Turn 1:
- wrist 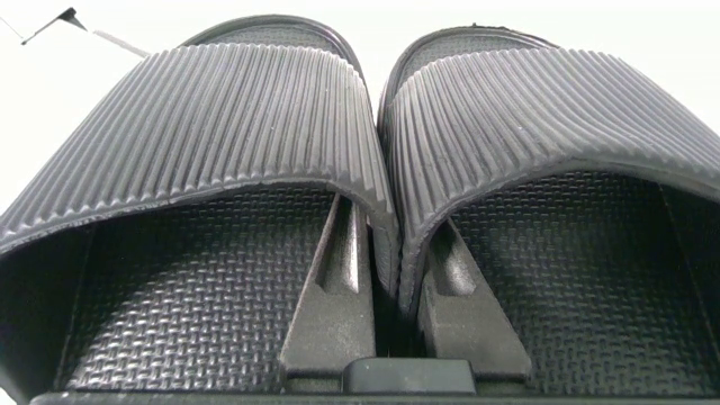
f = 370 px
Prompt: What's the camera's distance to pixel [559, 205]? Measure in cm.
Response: 14.2 centimetres.

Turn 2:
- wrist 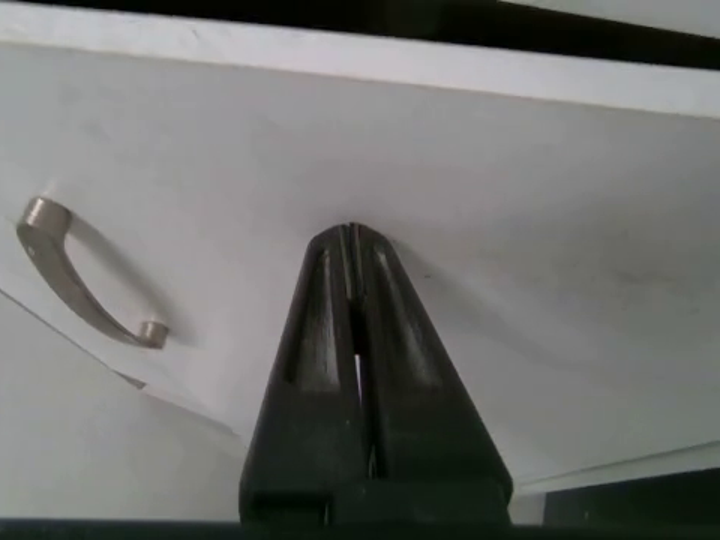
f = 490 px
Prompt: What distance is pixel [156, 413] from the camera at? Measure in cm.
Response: 80.1 centimetres.

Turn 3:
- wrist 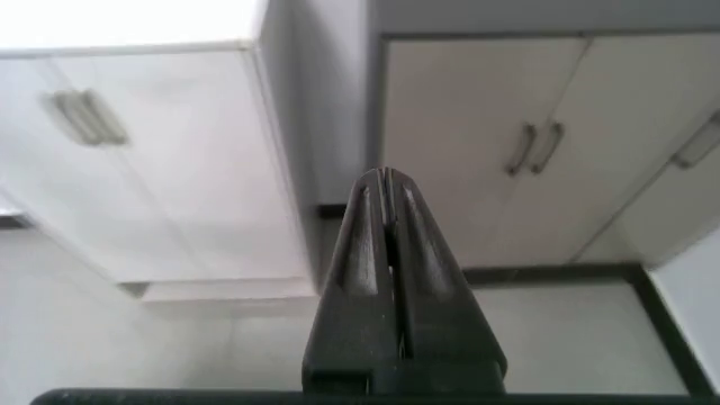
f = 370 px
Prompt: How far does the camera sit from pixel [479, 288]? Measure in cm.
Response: 116.1 centimetres.

